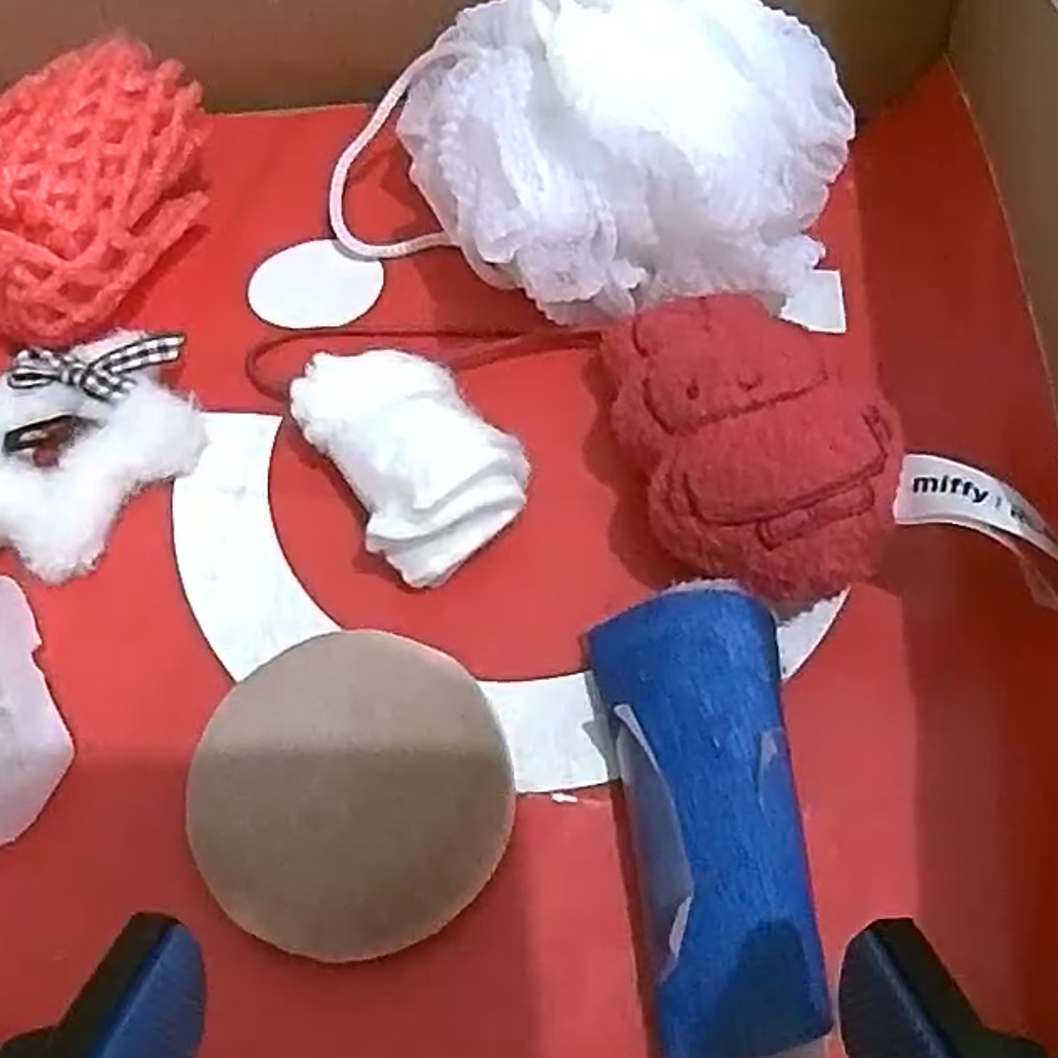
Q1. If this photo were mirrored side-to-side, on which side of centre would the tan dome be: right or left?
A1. right

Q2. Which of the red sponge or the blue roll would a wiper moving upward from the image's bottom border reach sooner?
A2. the blue roll

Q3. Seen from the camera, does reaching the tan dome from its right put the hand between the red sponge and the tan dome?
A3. yes

